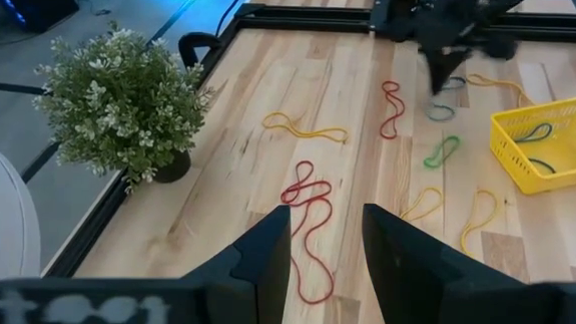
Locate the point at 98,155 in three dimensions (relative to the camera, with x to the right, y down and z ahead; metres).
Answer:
(-0.207, -0.007, 0.362)

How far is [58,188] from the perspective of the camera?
168.6 centimetres

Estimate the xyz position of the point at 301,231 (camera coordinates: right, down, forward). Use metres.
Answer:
(0.017, 0.090, 0.420)

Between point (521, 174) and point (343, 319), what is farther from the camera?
point (521, 174)

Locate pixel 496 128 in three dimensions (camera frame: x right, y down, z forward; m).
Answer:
(0.281, -0.045, 0.424)

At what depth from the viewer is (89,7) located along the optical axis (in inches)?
120.57

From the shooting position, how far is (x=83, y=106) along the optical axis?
34.5cm

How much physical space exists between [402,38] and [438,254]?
52.6 centimetres

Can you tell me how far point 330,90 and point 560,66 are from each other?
0.417 m

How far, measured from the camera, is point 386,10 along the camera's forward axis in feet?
2.281

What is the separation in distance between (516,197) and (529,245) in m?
0.068

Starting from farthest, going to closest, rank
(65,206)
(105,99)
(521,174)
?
(65,206)
(521,174)
(105,99)

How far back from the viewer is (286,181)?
474mm

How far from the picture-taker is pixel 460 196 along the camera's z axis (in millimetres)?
423

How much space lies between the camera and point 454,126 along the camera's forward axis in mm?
502

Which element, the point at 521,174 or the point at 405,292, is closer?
the point at 405,292

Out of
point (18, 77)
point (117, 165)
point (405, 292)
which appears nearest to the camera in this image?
point (405, 292)

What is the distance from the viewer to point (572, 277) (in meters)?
0.342

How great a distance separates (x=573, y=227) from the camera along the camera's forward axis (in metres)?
0.376

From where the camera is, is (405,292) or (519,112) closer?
(405,292)

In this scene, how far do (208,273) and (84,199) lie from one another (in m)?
1.839

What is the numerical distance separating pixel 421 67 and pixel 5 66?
3.142 meters

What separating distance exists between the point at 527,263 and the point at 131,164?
46.2 cm
